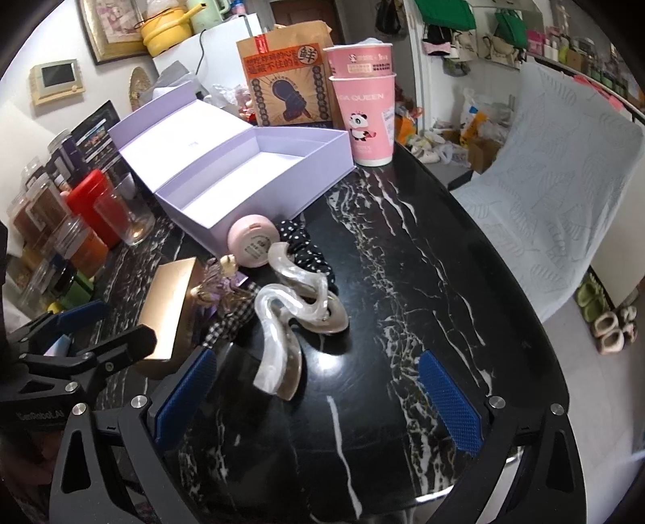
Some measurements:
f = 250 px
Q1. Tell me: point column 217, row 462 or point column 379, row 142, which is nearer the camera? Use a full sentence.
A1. Looking at point column 217, row 462 and point column 379, row 142, what sits nearer the lens is point column 217, row 462.

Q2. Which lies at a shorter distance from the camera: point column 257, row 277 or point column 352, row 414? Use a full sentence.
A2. From the camera's viewpoint, the closer of point column 257, row 277 and point column 352, row 414 is point column 352, row 414.

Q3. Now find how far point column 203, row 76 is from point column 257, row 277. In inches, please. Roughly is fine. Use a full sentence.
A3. The real-world distance between point column 257, row 277 and point column 203, row 76 is approximately 44 in.

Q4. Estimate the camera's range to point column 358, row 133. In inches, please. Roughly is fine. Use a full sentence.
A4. In this image, the depth of point column 358, row 133 is roughly 11 in.

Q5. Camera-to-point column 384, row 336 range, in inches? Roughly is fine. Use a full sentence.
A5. The scene depth at point column 384, row 336 is 7 in.

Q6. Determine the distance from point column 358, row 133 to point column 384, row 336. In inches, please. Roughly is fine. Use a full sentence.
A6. Point column 384, row 336 lies at a distance from point column 358, row 133 of about 10 in.

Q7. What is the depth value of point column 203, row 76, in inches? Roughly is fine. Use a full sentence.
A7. The distance between the lens and point column 203, row 76 is 30 in.

